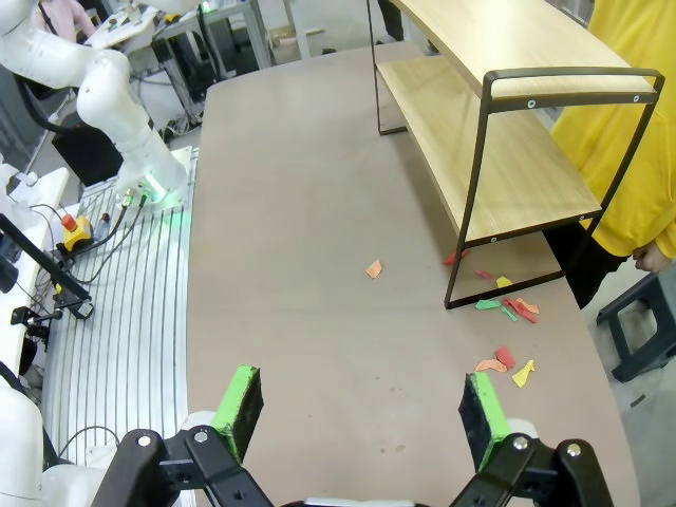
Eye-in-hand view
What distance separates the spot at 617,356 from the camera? 116.2 cm
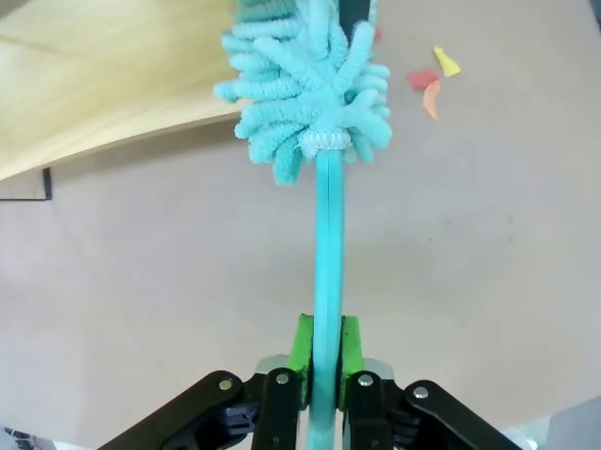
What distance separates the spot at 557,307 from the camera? 37.1 cm
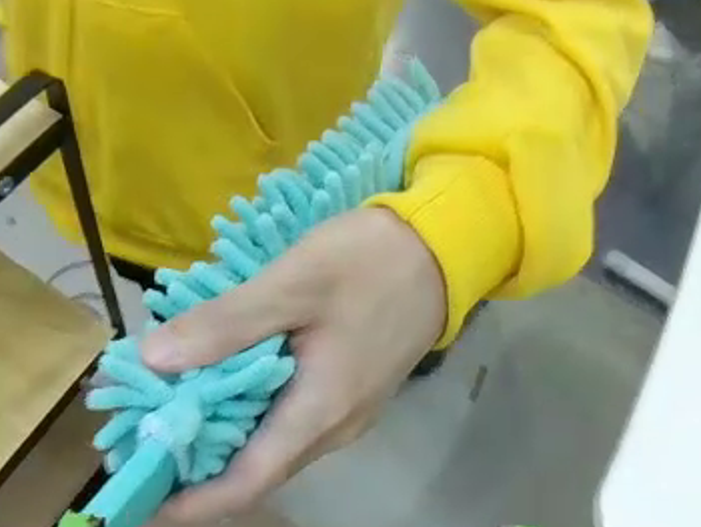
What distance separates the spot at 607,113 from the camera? 36.8 cm
